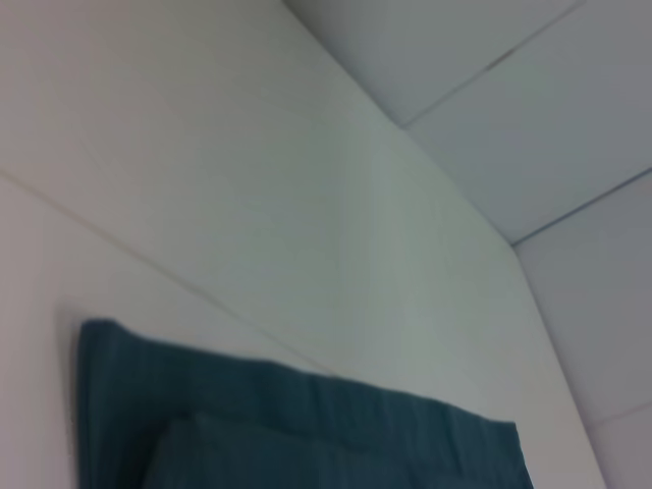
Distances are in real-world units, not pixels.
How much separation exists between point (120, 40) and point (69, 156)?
14.6cm

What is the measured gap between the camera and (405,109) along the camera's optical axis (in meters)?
0.963

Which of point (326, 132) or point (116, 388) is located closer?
point (116, 388)

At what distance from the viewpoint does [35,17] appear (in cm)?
38.6

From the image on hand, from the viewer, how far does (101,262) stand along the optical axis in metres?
0.325

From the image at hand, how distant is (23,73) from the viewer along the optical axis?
35.2 cm

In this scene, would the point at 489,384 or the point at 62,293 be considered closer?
the point at 62,293

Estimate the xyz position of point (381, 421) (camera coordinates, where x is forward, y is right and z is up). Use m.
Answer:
(0.465, 0.046, -0.129)

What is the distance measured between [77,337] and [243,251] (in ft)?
0.541

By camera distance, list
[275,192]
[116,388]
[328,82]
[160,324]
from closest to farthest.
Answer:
[116,388] < [160,324] < [275,192] < [328,82]

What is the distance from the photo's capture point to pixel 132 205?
14.48 inches

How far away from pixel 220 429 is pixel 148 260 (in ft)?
0.337

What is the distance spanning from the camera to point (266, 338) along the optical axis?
1.328ft

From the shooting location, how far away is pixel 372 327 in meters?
0.540

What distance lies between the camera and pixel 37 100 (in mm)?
350

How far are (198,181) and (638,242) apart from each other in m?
0.836

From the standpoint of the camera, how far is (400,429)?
48.3 centimetres

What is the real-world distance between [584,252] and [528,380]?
1.129 feet

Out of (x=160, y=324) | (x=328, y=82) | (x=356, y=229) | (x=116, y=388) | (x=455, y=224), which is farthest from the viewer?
(x=455, y=224)

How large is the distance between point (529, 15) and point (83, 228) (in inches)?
29.30

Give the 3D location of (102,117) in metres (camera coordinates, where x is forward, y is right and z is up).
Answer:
(0.388, -0.135, 0.081)

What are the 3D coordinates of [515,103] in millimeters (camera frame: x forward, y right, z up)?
(963, 303, 224)

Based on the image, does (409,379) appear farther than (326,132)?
No
